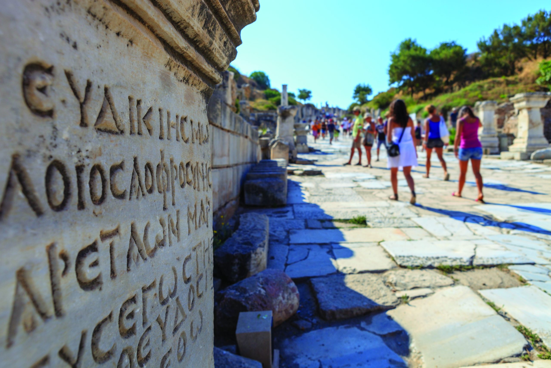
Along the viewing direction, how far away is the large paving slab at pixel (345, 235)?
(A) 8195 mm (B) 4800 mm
(B) 4800 mm
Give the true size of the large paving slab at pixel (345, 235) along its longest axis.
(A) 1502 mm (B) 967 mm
(A) 1502 mm
